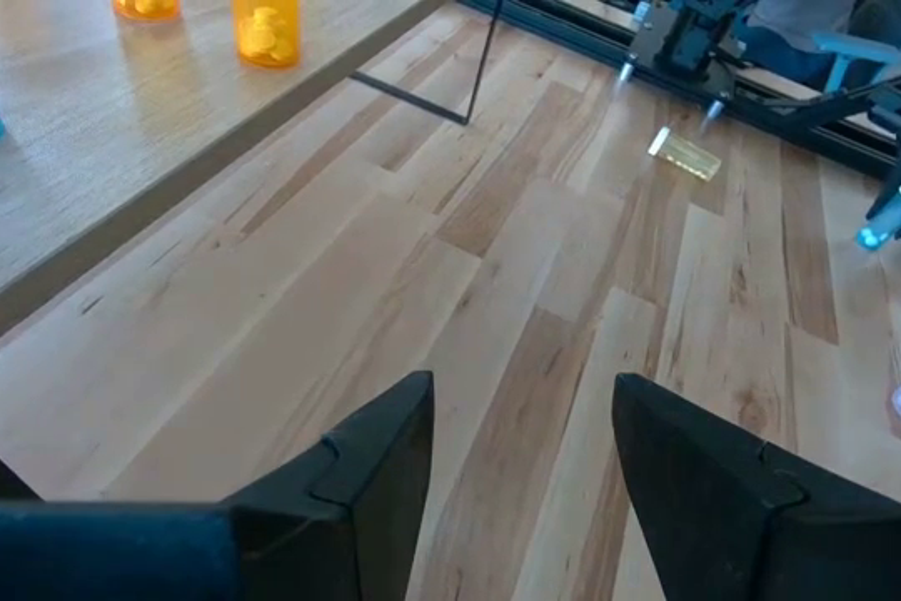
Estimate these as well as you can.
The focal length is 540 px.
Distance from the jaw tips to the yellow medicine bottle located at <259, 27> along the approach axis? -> Approximately 4.6 inches
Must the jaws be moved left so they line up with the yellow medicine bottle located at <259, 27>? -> Yes
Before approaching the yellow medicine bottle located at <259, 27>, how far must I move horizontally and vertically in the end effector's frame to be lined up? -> Left 3.6 inches, up 3.3 inches
